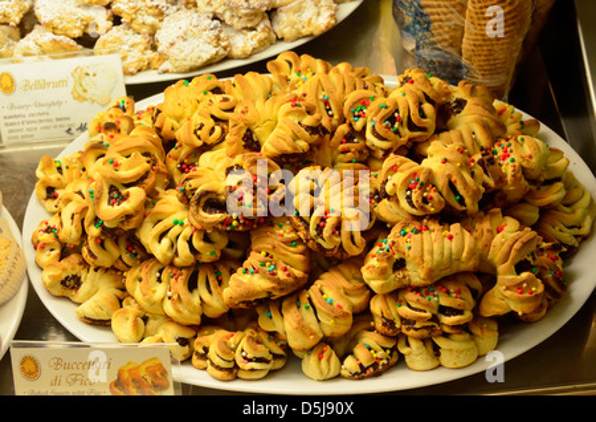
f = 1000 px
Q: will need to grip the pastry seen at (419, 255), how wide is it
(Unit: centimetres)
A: roughly 4.0 centimetres
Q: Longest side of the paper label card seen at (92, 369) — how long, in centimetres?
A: roughly 9.8 centimetres
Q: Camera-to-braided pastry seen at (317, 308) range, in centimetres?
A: roughly 63.3 centimetres
